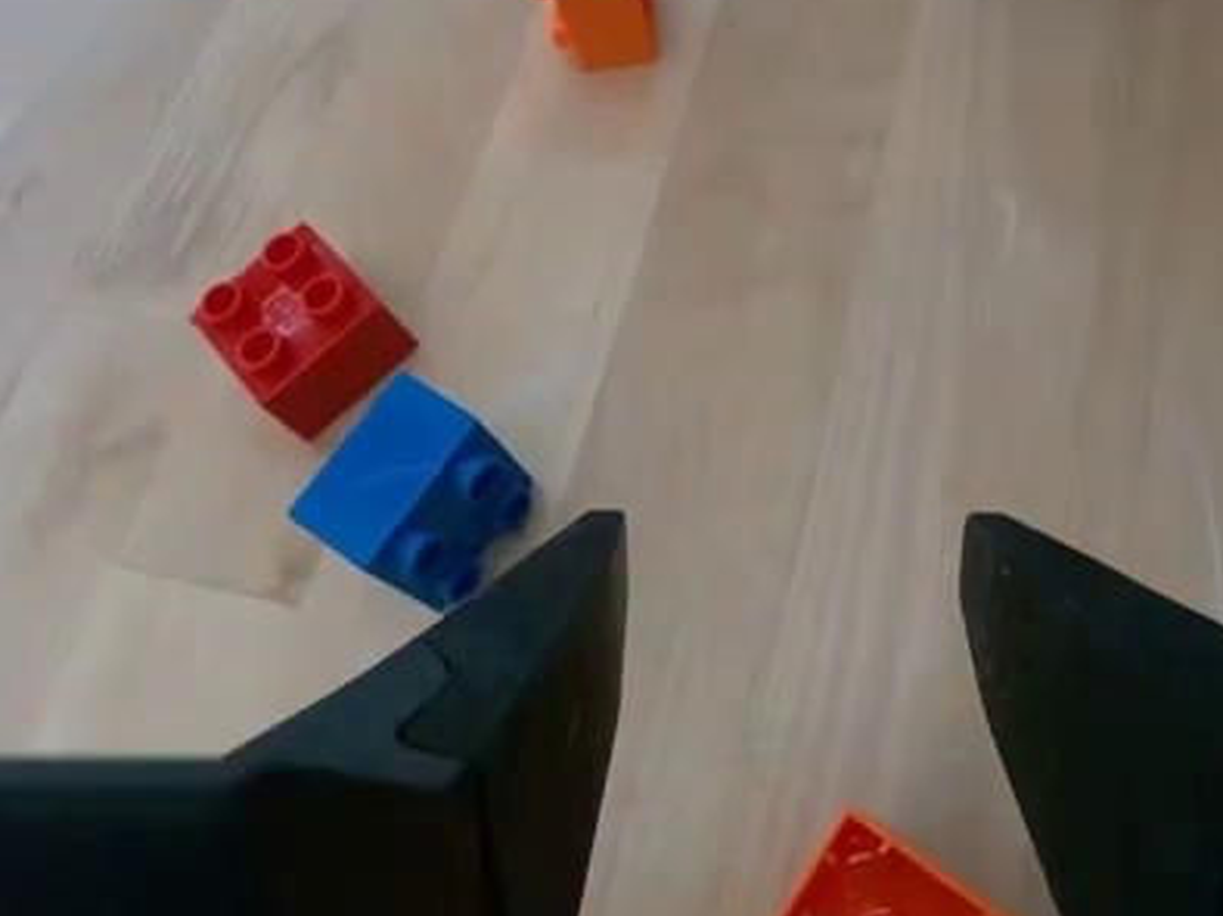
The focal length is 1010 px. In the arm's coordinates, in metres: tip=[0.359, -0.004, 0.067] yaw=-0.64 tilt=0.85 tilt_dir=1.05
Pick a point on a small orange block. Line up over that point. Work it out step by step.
Small orange block: at (873, 898)
Spot straight below the gripper: (817, 707)
Offset right in the picture ≈ 0.007 m
Offset up in the picture ≈ -0.030 m
Picture right, in the arm's axes = (cos(yaw), sin(yaw)) = (cos(-0.64), sin(-0.64)) = (0.802, -0.597)
Picture up, in the arm's axes = (-sin(yaw), cos(yaw)) = (0.597, 0.802)
Move = offset right * picture right + offset up * picture up = 0.007 * (0.802, -0.597) + (-0.030) * (0.597, 0.802) = (-0.012, -0.028) m
Goal = tip + move = (0.359, -0.004) + (-0.012, -0.028) = (0.347, -0.032) m
Length of the move = sqrt((-0.012)^2 + (-0.028)^2) = 0.030 m
Lined up already (within 0.02 m)? 0.030 >= 0.02, so no
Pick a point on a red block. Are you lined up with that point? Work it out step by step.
Red block: at (308, 340)
Spot straight below the gripper: (817, 707)
Offset right in the picture ≈ -0.097 m
Offset up in the picture ≈ 0.071 m
Picture right, in the arm's axes = (cos(yaw), sin(yaw)) = (cos(-0.64), sin(-0.64)) = (0.802, -0.597)
Picture up, in the arm's axes = (-sin(yaw), cos(yaw)) = (0.597, 0.802)
Move = offset right * picture right + offset up * picture up = -0.097 * (0.802, -0.597) + 0.071 * (0.597, 0.802) = (-0.035, 0.115) m
Goal = tip + move = (0.359, -0.004) + (-0.035, 0.115) = (0.324, 0.111) m
Length of the move = sqrt((-0.035)^2 + 0.115^2) = 0.120 m
Lined up (within 0.02 m)? 0.120 >= 0.02, so no
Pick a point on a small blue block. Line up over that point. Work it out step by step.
Small blue block: at (420, 492)
Spot straight below the gripper: (817, 707)
Offset right in the picture ≈ -0.063 m
Offset up in the picture ≈ 0.031 m
Picture right, in the arm's axes = (cos(yaw), sin(yaw)) = (cos(-0.64), sin(-0.64)) = (0.802, -0.597)
Picture up, in the arm's axes = (-sin(yaw), cos(yaw)) = (0.597, 0.802)
Move = offset right * picture right + offset up * picture up = -0.063 * (0.802, -0.597) + 0.031 * (0.597, 0.802) = (-0.032, 0.062) m
Goal = tip + move = (0.359, -0.004) + (-0.032, 0.062) = (0.327, 0.058) m
Length of the move = sqrt((-0.032)^2 + 0.062^2) = 0.070 m
Lined up already (within 0.02 m)? 0.070 >= 0.02, so no
